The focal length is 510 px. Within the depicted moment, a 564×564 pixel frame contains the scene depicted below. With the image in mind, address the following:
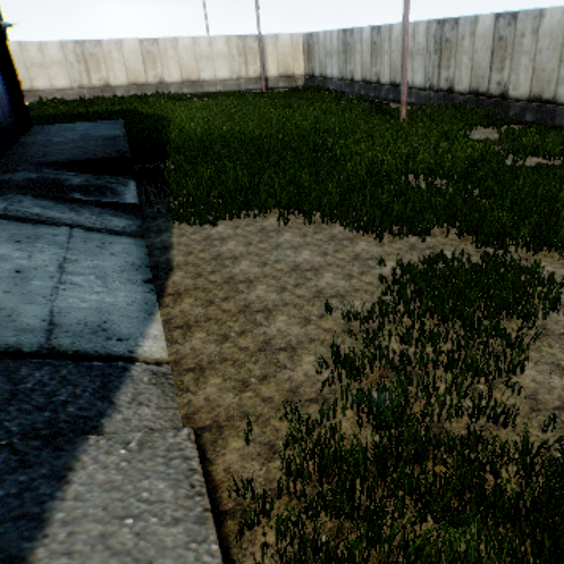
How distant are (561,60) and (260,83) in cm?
2706

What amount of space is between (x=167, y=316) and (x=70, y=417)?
2.32m

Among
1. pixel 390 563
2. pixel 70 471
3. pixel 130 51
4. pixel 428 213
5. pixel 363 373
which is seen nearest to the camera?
pixel 390 563

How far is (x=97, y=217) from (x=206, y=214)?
2009 mm

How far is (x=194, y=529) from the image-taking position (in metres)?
3.25

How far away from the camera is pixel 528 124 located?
18.2m

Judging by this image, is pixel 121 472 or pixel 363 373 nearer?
pixel 121 472

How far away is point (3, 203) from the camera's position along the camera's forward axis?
374 inches

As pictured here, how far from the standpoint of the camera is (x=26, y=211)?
366 inches

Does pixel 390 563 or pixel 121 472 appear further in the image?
pixel 121 472

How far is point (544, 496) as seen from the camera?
3.07 metres

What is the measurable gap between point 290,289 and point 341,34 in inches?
1205

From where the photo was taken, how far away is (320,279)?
7.23 meters

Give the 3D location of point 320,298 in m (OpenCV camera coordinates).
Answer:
(0.53, 0.23, 6.67)

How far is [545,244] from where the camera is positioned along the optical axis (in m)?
7.71

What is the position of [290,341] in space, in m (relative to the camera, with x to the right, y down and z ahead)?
(0.11, 0.68, 5.72)

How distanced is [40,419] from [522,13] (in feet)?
66.9

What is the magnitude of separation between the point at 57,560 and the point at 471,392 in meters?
3.54

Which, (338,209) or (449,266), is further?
(338,209)

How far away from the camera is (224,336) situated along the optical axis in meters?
5.94

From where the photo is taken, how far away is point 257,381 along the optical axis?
507 centimetres

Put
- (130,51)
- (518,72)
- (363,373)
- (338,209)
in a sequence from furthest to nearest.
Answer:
(130,51) > (518,72) > (338,209) > (363,373)

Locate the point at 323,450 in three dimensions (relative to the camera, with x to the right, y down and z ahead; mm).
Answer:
(319, 1263, 3695)
